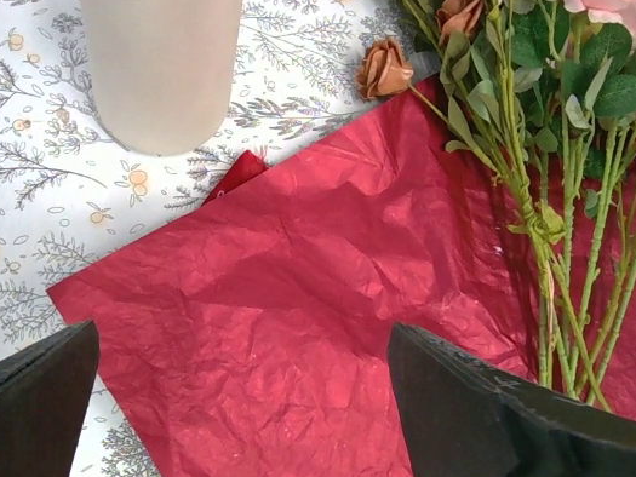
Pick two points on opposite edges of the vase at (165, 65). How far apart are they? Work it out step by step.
Real size ≈ 8.7 cm
Opposite edges: (89, 65), (233, 65)
Size in pixels = 233 - 89 = 144 px
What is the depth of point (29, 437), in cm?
10.5
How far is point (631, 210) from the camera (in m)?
0.41
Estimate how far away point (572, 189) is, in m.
0.39
